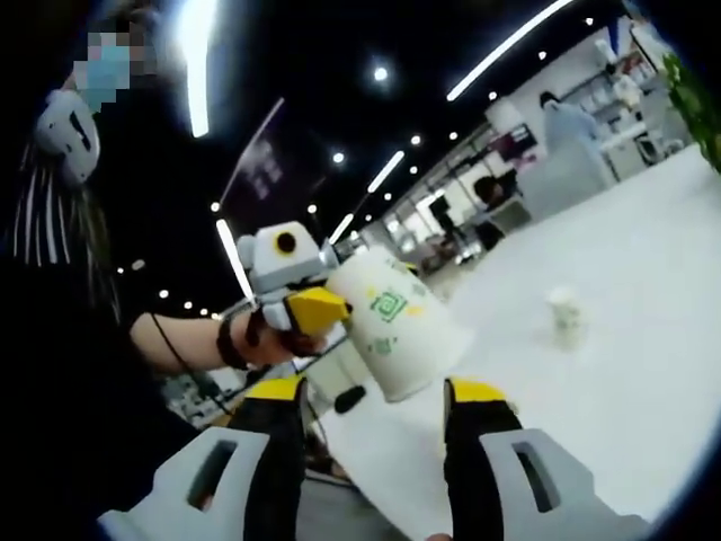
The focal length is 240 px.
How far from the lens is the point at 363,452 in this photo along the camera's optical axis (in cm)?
33.2

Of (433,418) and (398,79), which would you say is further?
(398,79)

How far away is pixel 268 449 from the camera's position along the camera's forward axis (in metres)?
0.052

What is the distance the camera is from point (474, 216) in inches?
188.99

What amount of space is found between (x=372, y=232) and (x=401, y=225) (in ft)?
2.590

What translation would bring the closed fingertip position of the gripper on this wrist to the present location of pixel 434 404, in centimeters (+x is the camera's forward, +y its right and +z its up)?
(23.7, 9.5, -17.1)

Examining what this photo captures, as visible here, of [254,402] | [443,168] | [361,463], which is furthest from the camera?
[443,168]

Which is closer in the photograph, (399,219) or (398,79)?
(398,79)

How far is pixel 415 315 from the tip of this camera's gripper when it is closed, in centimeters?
3.5

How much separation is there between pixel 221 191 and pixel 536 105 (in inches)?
218.37

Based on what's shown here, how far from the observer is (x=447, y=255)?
5308mm

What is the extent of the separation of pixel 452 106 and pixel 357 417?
4.805 metres

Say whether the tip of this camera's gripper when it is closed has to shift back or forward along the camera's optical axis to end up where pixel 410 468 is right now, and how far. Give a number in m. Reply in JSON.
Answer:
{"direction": "forward", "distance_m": 0.118}

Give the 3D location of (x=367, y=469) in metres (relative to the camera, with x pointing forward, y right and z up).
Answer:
(0.282, -0.009, -0.306)

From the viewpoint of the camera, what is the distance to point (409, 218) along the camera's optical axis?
563.8 centimetres

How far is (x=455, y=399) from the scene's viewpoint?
81 millimetres

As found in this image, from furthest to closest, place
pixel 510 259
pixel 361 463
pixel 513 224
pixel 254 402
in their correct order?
pixel 513 224 > pixel 510 259 > pixel 361 463 > pixel 254 402

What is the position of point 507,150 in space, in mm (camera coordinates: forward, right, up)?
(2327, 1655, 1527)

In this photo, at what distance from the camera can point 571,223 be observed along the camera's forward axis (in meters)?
0.634

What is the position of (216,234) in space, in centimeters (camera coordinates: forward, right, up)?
(327.3, -255.7, 64.0)

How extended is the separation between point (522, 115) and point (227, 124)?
4.930 metres

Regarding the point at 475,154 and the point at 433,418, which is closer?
the point at 433,418

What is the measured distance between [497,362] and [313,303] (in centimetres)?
36.1

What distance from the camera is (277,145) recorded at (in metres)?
0.630

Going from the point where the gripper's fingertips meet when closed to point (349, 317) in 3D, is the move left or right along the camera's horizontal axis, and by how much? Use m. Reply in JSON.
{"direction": "left", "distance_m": 0.025}

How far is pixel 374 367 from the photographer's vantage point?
0.436 feet

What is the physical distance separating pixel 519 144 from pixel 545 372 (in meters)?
3.044
